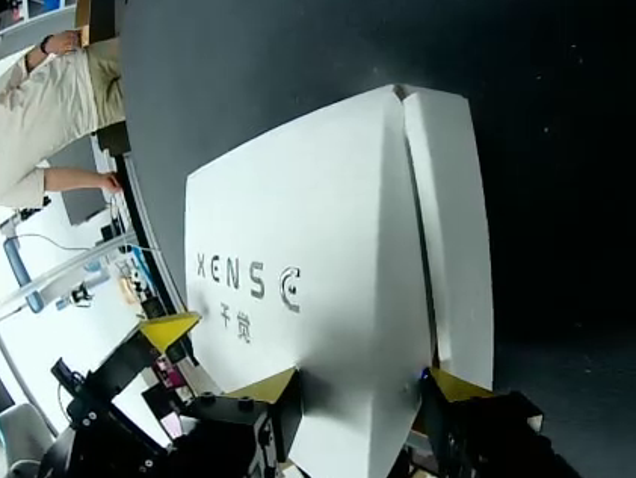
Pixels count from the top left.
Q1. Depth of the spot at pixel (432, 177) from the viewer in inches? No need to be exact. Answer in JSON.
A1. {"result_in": 3}

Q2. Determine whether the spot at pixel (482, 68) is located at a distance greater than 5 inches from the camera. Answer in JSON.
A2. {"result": false}

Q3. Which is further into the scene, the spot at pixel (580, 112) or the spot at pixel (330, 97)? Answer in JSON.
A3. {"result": "spot at pixel (330, 97)"}

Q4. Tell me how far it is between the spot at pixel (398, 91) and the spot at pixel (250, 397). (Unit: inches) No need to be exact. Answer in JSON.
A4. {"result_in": 4}

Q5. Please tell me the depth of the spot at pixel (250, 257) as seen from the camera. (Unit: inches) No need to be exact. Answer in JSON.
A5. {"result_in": 5}

